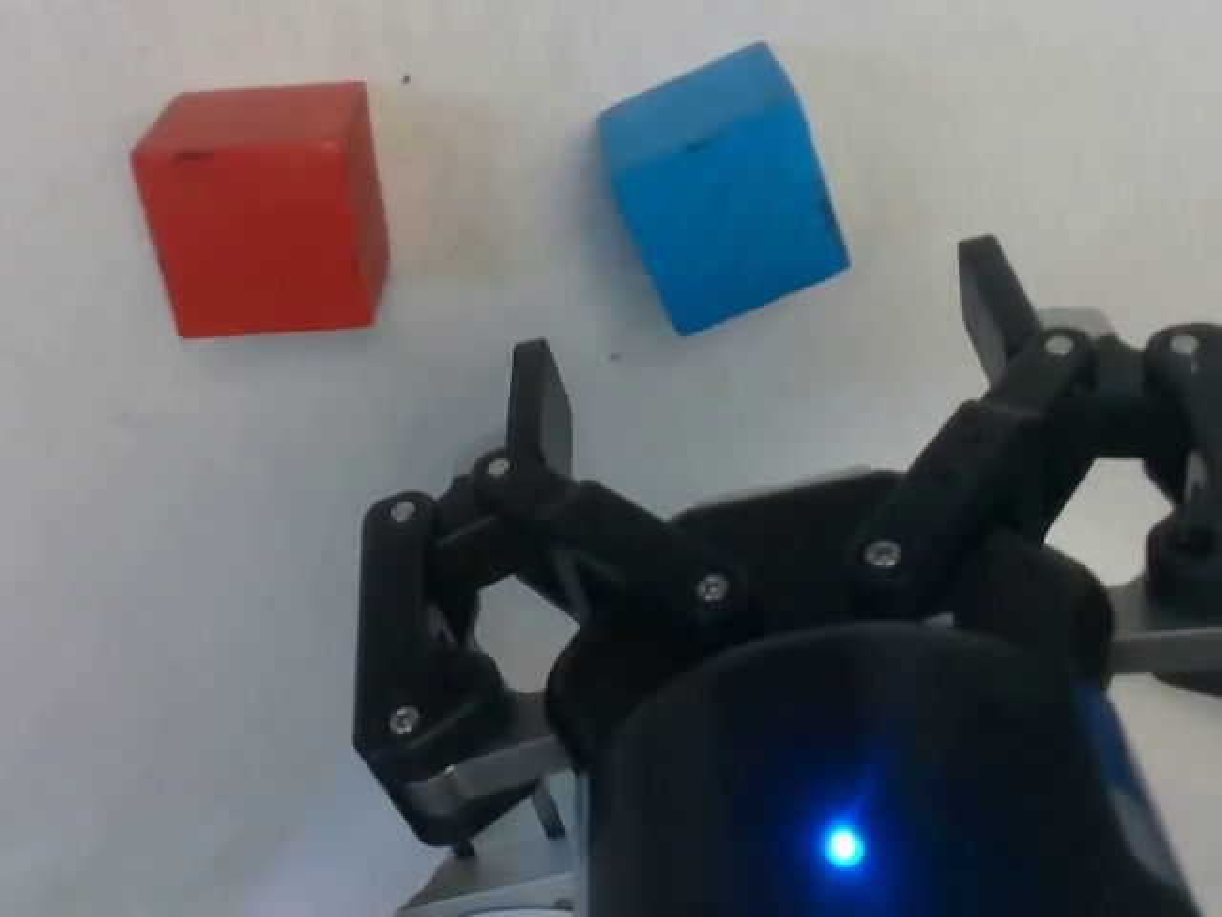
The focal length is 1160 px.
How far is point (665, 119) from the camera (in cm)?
29.5
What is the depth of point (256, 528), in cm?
39.1
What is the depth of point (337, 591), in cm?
40.9
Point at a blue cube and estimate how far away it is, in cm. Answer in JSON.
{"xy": [718, 186], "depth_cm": 28.2}
